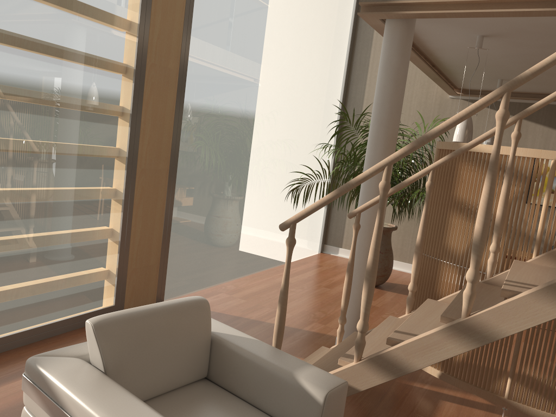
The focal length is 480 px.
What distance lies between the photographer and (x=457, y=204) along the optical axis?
311cm

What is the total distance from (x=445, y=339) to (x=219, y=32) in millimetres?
3324

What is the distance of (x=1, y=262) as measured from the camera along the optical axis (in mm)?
2870

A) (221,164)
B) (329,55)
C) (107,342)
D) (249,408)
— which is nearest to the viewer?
(107,342)

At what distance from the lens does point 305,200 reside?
5.75 m

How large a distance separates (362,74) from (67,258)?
4920 mm

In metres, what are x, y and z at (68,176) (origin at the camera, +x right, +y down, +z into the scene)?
(-1.38, -0.21, 3.17)

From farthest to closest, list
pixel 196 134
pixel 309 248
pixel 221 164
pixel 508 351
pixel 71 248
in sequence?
pixel 309 248
pixel 221 164
pixel 196 134
pixel 71 248
pixel 508 351

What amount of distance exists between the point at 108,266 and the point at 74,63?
1.46 m

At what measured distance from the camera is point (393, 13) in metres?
3.09

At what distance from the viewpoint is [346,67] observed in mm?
6795

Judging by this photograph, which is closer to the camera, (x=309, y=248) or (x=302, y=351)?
(x=302, y=351)

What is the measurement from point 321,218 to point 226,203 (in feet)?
7.99

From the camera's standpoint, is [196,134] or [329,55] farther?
[329,55]

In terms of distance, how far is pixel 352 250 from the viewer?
125 inches

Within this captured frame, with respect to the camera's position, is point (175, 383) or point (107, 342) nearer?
point (107, 342)

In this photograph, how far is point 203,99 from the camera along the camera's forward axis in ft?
13.9

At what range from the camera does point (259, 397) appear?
1993 mm

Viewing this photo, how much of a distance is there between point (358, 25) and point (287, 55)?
197cm

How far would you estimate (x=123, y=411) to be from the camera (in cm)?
152

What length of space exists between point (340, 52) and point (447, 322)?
520cm

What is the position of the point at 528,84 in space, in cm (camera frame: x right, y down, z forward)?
(273, -135, 525)

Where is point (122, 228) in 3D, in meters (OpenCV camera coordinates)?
(-1.18, 0.15, 3.65)
